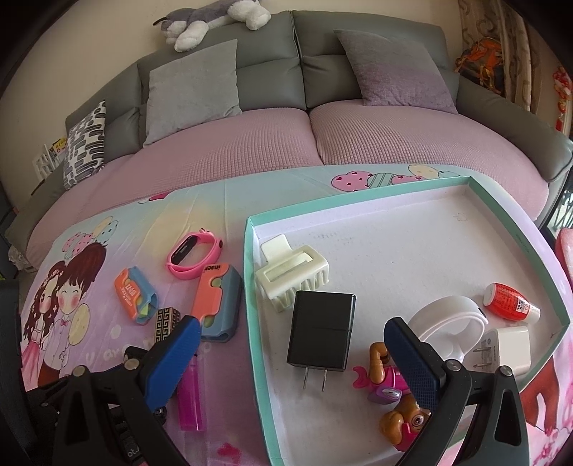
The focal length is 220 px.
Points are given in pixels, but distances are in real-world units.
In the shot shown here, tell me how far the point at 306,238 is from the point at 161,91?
2.831 ft

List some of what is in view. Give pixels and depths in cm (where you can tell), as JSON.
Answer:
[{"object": "plush dog", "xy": [214, 18]}, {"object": "teal tray", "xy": [250, 322], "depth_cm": 14.5}, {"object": "cream hair clip", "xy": [292, 274], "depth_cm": 16.0}]

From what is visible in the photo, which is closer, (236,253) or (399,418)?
(399,418)

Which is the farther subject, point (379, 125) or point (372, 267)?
point (379, 125)

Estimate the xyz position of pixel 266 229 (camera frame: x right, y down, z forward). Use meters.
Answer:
(-0.025, -0.025, 0.223)

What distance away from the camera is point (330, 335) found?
0.425 ft

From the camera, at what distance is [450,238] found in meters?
0.189

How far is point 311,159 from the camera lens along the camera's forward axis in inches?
15.87

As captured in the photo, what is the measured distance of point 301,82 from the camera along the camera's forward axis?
68.6 cm

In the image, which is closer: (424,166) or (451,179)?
(451,179)

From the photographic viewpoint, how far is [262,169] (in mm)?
381

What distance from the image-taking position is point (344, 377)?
0.440 ft

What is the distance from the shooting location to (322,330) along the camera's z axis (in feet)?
0.435

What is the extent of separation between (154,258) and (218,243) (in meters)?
0.097

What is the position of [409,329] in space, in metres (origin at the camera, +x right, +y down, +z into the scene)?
(0.056, 0.036, 0.088)

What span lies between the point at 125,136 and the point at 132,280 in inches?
40.39

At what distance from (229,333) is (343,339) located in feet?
0.294

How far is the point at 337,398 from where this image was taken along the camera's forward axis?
12.5 cm
